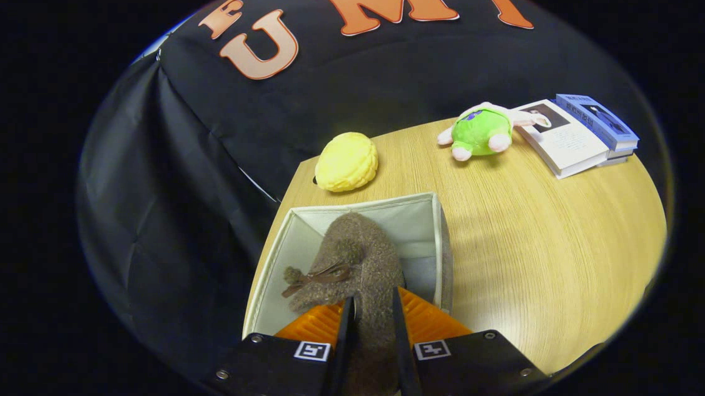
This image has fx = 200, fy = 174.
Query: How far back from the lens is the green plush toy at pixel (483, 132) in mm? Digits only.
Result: 299
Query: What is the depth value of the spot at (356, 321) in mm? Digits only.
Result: 103
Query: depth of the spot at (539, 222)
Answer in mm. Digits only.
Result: 224
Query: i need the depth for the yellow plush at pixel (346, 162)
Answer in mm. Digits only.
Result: 426
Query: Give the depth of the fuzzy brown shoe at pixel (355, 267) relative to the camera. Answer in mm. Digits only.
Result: 145
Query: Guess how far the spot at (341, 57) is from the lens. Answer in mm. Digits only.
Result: 475
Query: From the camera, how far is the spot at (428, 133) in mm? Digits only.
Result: 521
